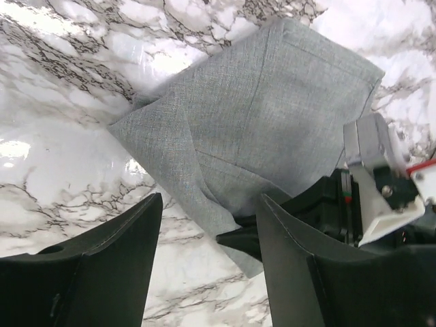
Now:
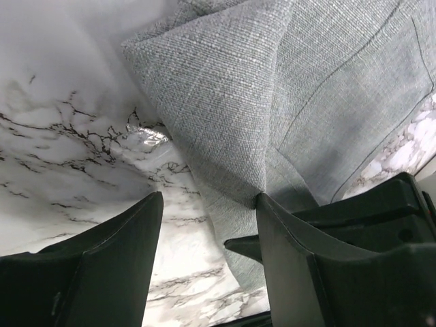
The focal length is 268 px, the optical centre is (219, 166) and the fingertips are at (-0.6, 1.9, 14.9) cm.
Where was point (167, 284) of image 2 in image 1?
[199, 290]
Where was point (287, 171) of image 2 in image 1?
[251, 177]
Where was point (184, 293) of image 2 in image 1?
[219, 298]
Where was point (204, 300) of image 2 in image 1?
[244, 304]
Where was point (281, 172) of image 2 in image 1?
[246, 179]
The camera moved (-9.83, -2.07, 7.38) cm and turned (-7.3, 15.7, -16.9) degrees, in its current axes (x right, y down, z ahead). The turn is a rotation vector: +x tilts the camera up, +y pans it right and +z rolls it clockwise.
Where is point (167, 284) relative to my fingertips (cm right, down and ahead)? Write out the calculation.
Match in image 1: (199, 290)
Lens distortion: small
With the camera's turn undone = (199, 290) rotated by (7.3, -15.7, 16.9) degrees = (93, 236)
Parallax in x = 93 - 167 = -74 px
Pixels from centre = 93 - 219 = -126 px
Depth = (focal length × move right - pixels from centre × move ahead) / parallax = (268 × (-9.83) - (-126) × 7.38) / (-74) = (-2634.44 - (-929.88)) / (-74) = -1704.56 / (-74) = 23.0 cm
Right of the camera = (x - centre x) × depth / focal length = (167 - 219) × 23.0 / 268 = -4.5 cm
Down from the camera = (y - centre y) × depth / focal length = (284 - 166) × 23.0 / 268 = 10.1 cm
From the fingertips = (right, down, depth) - fingertips = (-4.5, 10.1, 23.0) - (-0.6, 1.9, 14.9) = (-3.9, 8.2, 8.1) cm
Between the fingers? no
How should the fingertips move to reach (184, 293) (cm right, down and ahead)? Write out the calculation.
Match in image 1: (219, 298)
Lens distortion: small
With the camera's turn undone = (219, 298) rotated by (7.3, -15.7, 16.9) degrees = (112, 248)
Parallax in x = 112 - 184 = -72 px
Pixels from centre = 112 - 219 = -107 px
Depth = (focal length × move right - pixels from centre × move ahead) / parallax = (268 × (-9.83) - (-107) × 7.38) / (-72) = (-2634.44 - (-789.66)) / (-72) = -1844.78 / (-72) = 25.6 cm
Right of the camera = (x - centre x) × depth / focal length = (184 - 219) × 25.6 / 268 = -3.3 cm
Down from the camera = (y - centre y) × depth / focal length = (293 - 166) × 25.6 / 268 = 12.1 cm
From the fingertips = (right, down, depth) - fingertips = (-3.3, 12.1, 25.6) - (-0.6, 1.9, 14.9) = (-2.7, 10.2, 10.7) cm
Between the fingers? no
